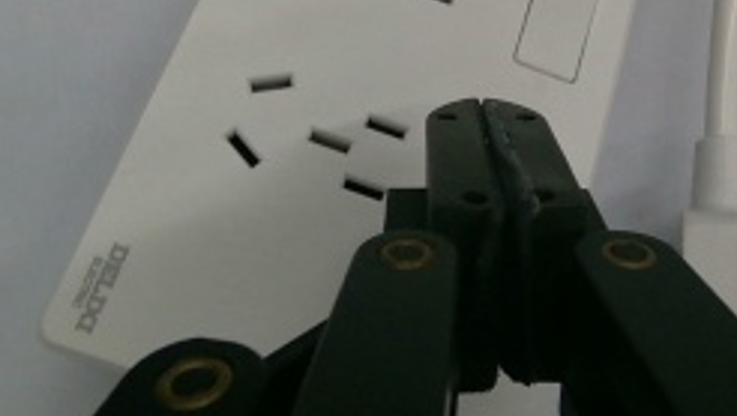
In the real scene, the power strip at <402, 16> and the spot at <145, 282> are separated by seven centimetres, point to point.
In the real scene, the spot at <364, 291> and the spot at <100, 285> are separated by six centimetres, point to point.
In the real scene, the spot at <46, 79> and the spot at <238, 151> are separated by five centimetres, point to point.
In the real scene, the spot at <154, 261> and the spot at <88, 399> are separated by four centimetres, point to point.
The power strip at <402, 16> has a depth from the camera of thirteen centimetres.
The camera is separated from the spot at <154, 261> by twelve centimetres.
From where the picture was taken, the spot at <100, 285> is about eleven centimetres away.
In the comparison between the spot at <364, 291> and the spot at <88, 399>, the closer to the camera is the spot at <364, 291>.
